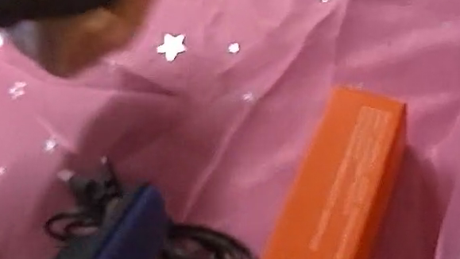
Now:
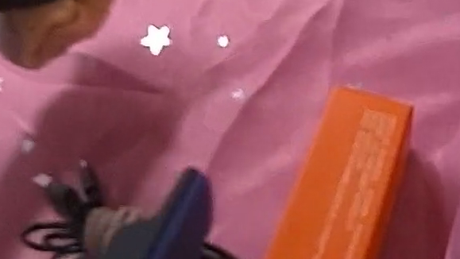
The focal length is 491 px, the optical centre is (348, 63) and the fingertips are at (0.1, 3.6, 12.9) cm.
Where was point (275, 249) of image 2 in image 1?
[277, 233]
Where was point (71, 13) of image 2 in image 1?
[105, 22]
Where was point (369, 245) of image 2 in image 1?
[364, 228]
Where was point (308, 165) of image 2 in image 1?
[309, 158]
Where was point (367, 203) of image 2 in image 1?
[362, 191]
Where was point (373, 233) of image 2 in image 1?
[367, 218]
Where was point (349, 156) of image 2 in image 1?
[346, 148]
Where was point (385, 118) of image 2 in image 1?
[380, 114]
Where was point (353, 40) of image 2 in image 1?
[354, 45]
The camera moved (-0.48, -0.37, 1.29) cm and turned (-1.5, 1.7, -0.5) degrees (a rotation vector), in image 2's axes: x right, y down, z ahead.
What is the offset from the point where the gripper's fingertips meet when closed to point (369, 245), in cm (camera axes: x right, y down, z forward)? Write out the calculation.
Same point in image 1: (364, 228)
Lens distortion: small
Without the rotation = (364, 228) rotated by (1.5, -1.7, 0.5) degrees = (348, 214)
Parallax in y = 214 - 245 = -31 px
Pixels from centre = 214 - 63 = 151 px
Depth = (focal length · move down - pixels from centre · move ahead) / parallax = (491 · (-0.37) - 151 · 1.29) / (-31) = (-181.67 - 194.79) / (-31) = -376.46 / (-31) = 12.1 cm
Right of the camera ≈ 0.6 cm
Down from the camera ≈ 4.8 cm
From the fingertips = (right, down, depth) - fingertips = (0.6, 4.8, 12.1) - (0.1, 3.6, 12.9) = (0.5, 1.2, -0.8) cm
Between the fingers? yes
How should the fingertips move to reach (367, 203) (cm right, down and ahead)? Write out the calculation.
Same point in image 1: (362, 191)
Lens distortion: small
Without the rotation = (362, 191) rotated by (1.5, -1.7, 0.5) degrees = (346, 177)
Parallax in y = 177 - 203 = -26 px
Pixels from centre = 177 - 63 = 114 px
Depth = (focal length · move down - pixels from centre · move ahead) / parallax = (491 · (-0.37) - 114 · 1.29) / (-26) = (-181.67 - 147.06) / (-26) = -328.73 / (-26) = 12.6 cm
Right of the camera = (x - centre x) · depth / focal length = (367 - 348) · 12.6 / 491 = 0.5 cm
Down from the camera = (y - centre y) · depth / focal length = (203 - 63) · 12.6 / 491 = 3.6 cm
From the fingertips = (right, down, depth) - fingertips = (0.5, 3.6, 12.6) - (0.1, 3.6, 12.9) = (0.4, 0.0, -0.3) cm
Between the fingers? yes
